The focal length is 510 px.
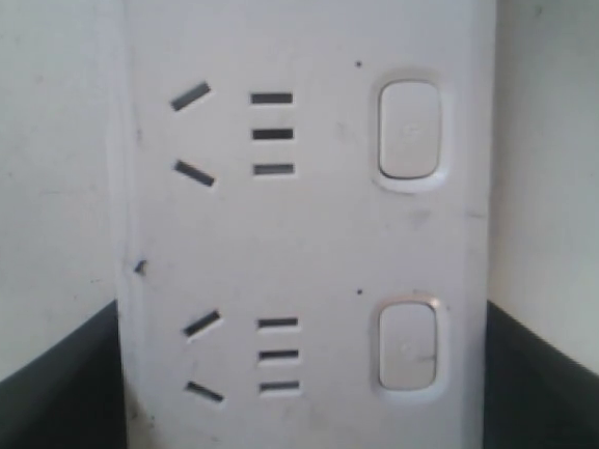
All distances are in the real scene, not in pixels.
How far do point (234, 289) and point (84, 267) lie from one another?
0.184 ft

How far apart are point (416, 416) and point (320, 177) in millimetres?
41

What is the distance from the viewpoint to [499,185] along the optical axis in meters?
0.117

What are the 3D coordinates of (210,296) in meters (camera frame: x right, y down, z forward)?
(-0.013, 0.010, 0.075)

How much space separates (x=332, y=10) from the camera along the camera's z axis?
67 mm

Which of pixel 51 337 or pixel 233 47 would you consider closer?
pixel 233 47

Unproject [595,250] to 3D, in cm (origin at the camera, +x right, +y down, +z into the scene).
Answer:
(6.8, 0.6, 12.0)

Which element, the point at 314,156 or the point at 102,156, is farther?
the point at 102,156

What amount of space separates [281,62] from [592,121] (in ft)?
0.269

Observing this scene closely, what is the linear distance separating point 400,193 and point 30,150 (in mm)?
81

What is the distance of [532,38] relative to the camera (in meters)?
0.110

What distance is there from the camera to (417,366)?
0.263 ft

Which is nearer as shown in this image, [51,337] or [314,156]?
[314,156]

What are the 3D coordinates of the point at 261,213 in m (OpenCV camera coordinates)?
(-0.005, -0.002, 0.072)

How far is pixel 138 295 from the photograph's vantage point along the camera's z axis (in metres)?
0.075

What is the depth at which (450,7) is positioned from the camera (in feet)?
0.229

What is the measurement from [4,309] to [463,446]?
99 mm

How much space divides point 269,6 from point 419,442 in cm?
5.9

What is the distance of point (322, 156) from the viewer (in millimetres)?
71

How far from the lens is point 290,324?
7.7cm

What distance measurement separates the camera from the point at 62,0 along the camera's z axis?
0.103 meters
